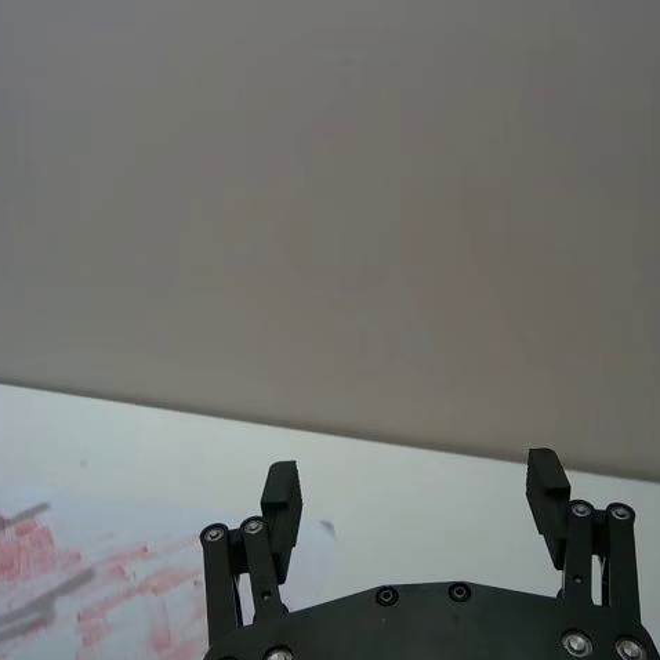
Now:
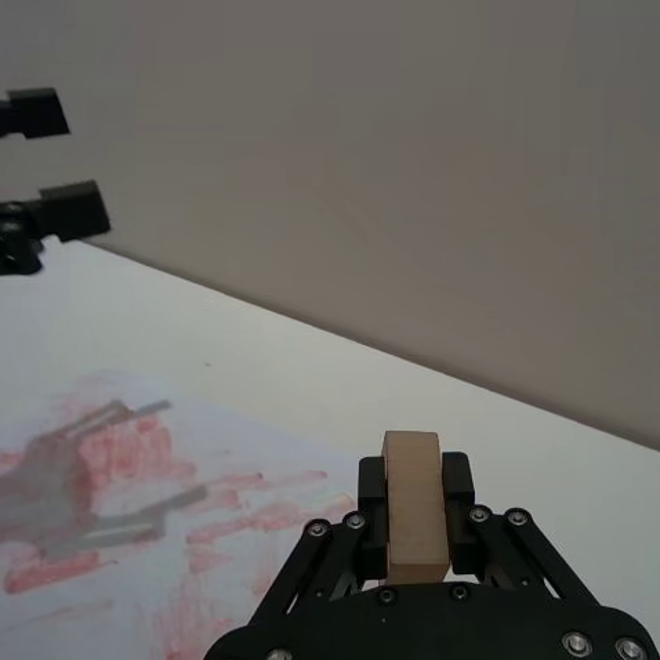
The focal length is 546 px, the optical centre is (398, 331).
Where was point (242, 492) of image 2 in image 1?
[128, 566]
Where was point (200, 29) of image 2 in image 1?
[44, 168]
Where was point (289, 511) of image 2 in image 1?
[176, 572]
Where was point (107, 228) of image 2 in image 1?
out of view
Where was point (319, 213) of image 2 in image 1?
[174, 310]
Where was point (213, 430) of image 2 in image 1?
[94, 519]
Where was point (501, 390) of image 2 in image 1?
[357, 435]
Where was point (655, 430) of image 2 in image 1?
[480, 442]
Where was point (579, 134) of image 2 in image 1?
[368, 223]
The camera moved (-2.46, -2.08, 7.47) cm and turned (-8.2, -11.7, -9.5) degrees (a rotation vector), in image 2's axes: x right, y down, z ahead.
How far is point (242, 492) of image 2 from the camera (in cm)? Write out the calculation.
In image 1: (128, 566)
Lens distortion: small
Without the rotation = (128, 566) rotated by (8.2, 11.7, 9.5) degrees = (239, 431)
Parallax in y = 431 - 492 = -61 px
Pixels from centre = 431 - 331 = 100 px
Depth = (focal length * move down - pixels from centre * move ahead) / parallax = (546 * (-2.08) - 100 * 7.47) / (-61) = (-1135.68 - 747) / (-61) = -1882.68 / (-61) = 30.9 cm
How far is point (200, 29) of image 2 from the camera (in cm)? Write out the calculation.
In image 1: (44, 168)
Lens distortion: small
Without the rotation = (44, 168) rotated by (8.2, 11.7, 9.5) degrees = (205, 54)
Parallax in y = 54 - 29 = 25 px
Pixels from centre = 54 - 331 = -277 px
Depth = (focal length * move down - pixels from centre * move ahead) / parallax = (546 * (-2.08) - (-277) * 7.47) / 25 = (-1135.68 - (-2069.19)) / 25 = 933.51 / 25 = 37.3 cm
